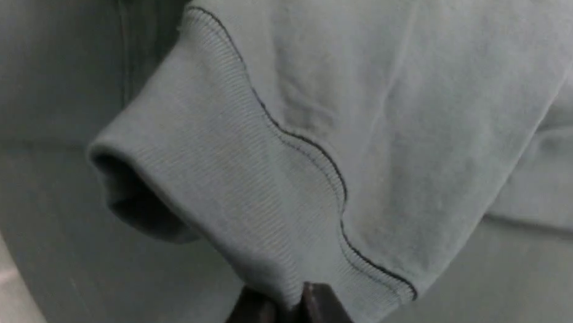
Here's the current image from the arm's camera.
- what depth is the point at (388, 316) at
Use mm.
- The depth is 272 millimetres.
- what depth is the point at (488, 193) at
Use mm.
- The depth is 207 millimetres.
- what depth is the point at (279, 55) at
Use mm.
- The depth is 172 millimetres.
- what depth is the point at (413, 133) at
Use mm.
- The depth is 196 millimetres.
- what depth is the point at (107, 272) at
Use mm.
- The depth is 225 millimetres.
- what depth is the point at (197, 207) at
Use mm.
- The depth is 122 millimetres.
